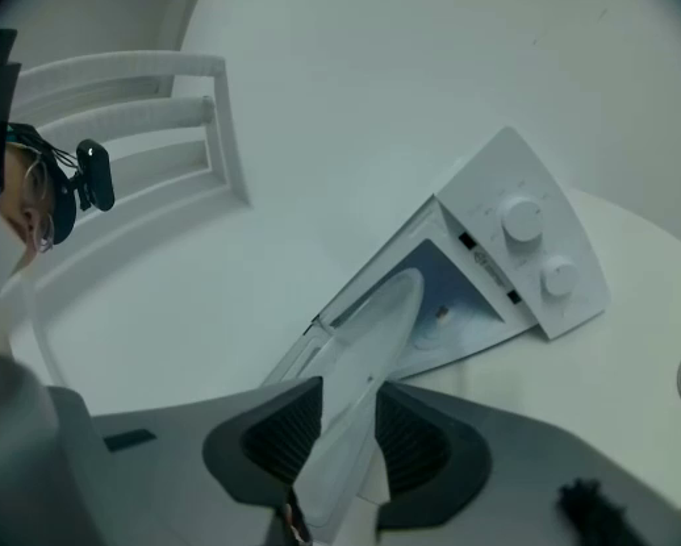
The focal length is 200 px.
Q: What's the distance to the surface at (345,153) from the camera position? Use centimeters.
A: 54.8
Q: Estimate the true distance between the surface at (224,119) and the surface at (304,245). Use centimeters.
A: 67.2
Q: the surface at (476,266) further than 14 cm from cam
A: Yes.
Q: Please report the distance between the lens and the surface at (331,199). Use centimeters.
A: 65.1
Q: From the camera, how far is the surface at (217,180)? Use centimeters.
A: 86.3
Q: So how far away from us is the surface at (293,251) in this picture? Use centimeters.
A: 84.3
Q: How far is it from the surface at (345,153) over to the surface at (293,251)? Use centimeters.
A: 45.2
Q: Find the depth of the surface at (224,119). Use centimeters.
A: 67.6
